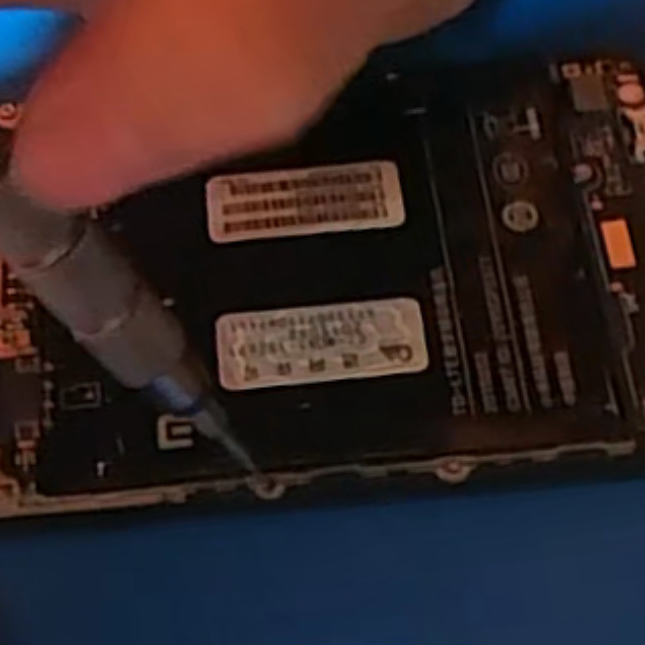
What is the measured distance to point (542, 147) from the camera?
0.19m

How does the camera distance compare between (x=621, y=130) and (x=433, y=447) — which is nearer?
(x=433, y=447)

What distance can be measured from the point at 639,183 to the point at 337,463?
6.7cm

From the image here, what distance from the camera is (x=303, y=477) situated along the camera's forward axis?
16.2cm

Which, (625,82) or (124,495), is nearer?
(124,495)

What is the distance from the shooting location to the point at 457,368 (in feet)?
0.56

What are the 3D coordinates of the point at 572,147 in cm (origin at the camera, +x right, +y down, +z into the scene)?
(3.9, -2.8, 18.9)

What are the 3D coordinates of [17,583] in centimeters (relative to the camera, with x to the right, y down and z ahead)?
(-4.3, 3.6, 16.2)

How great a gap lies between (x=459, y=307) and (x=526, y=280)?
11mm

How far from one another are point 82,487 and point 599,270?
0.271 feet

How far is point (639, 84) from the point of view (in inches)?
7.61

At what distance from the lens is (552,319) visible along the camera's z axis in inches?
6.90

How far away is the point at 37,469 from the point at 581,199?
0.09 m

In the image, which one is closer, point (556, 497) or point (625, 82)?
point (556, 497)

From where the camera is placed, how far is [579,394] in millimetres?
169

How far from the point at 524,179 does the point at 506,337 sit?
0.03m

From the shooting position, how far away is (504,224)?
0.18m

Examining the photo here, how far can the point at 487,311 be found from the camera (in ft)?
0.58

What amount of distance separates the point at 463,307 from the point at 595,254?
0.02 metres

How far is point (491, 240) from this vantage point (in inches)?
7.15

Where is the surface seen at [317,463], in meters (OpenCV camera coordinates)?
(-0.001, 0.020, 0.163)
